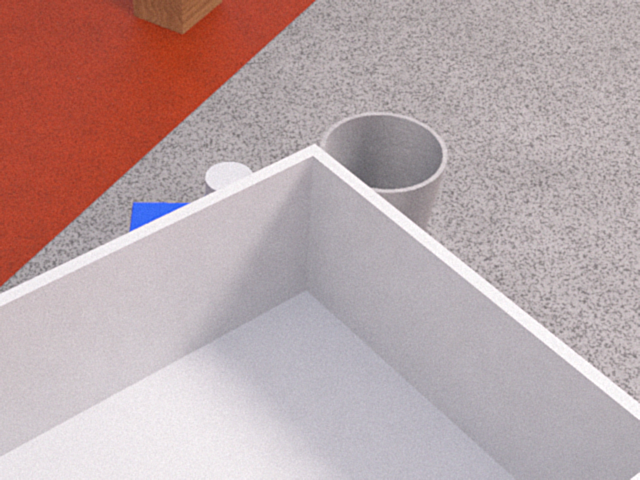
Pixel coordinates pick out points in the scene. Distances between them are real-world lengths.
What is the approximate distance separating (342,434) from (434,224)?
0.209 m

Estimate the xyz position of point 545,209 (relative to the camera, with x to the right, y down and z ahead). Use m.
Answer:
(0.165, -0.022, 0.964)

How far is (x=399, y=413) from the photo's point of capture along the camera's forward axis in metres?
0.812

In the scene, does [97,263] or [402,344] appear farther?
[402,344]

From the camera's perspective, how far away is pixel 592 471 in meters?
0.715

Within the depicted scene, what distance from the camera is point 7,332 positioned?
719 millimetres

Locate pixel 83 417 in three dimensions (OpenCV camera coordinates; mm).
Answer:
(-144, 108, 799)

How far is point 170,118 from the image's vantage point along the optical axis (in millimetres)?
2055

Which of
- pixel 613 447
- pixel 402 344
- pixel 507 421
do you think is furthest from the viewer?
pixel 402 344

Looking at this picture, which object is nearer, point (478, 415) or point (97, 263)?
point (97, 263)

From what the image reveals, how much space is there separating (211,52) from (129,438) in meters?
1.468

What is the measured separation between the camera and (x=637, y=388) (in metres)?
0.840

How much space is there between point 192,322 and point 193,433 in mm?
72

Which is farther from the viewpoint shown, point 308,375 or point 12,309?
point 308,375

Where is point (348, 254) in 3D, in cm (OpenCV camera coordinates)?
(1.8, 0.9, 82.4)

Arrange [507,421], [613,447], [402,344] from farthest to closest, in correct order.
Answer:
[402,344] → [507,421] → [613,447]

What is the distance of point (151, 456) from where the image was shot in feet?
2.558

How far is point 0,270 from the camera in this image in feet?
5.877

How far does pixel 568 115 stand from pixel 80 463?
1.621 ft

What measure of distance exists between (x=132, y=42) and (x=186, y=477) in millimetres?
1526

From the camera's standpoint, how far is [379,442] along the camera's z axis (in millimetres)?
795

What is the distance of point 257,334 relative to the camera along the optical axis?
856mm

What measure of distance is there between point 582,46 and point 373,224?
0.417 metres
